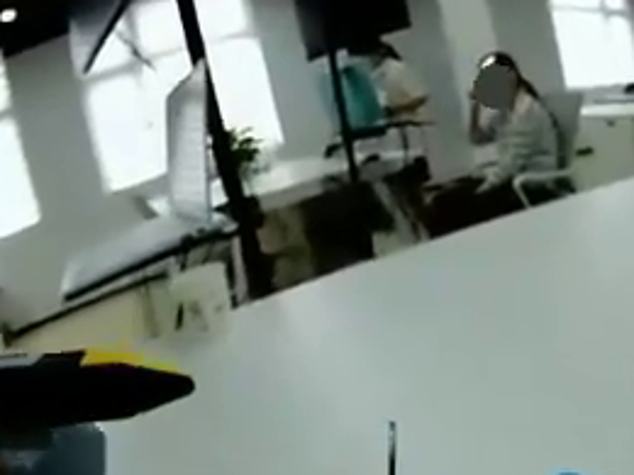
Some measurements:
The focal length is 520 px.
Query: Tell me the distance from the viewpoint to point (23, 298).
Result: Depth: 3.85 metres.
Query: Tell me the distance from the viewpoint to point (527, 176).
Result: Depth: 2.02 metres.
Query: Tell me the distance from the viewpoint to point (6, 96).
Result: Depth: 3.61 metres.
